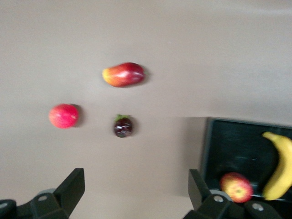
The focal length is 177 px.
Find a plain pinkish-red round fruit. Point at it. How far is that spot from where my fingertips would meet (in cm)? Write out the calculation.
Where the fingertips would meet: pixel (136, 178), depth ~ 16.4 cm
Plain pinkish-red round fruit: pixel (63, 116), depth ~ 51.3 cm
Ahead = object depth - fingertip depth = 51.3 - 16.4 = 34.9 cm
Right of the fingertips ~ -23.4 cm
Down from the fingertips ~ -4.7 cm
Straight-line distance = sqrt(ahead**2 + right**2 + down**2) = sqrt(34.9**2 + (-23.4)**2 + (-4.7)**2) = 42.3 cm
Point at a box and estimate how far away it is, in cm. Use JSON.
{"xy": [238, 136], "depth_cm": 50.7}
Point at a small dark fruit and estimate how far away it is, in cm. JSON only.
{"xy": [123, 126], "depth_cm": 50.3}
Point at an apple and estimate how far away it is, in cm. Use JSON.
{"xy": [236, 186], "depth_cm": 45.9}
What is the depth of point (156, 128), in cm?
54.1
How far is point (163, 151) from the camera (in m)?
0.55
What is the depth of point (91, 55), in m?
0.55
